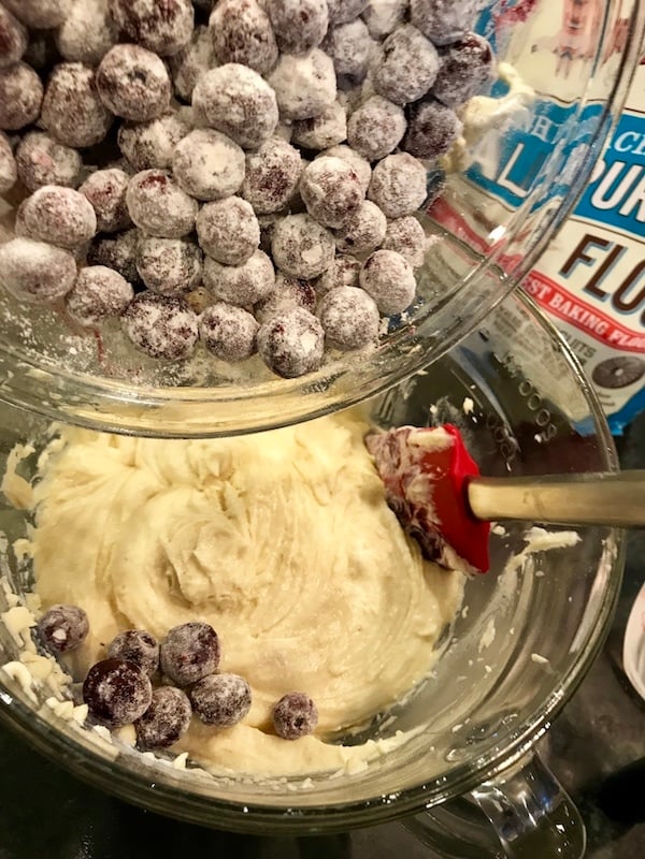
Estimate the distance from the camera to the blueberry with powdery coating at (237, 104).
About 24.3 centimetres.

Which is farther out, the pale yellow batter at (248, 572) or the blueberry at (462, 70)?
The pale yellow batter, it's more distant.

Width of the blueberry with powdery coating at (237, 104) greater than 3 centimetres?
No.

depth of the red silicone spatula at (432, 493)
Around 33.4 centimetres.

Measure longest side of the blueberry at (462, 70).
It's 1.8 centimetres long.

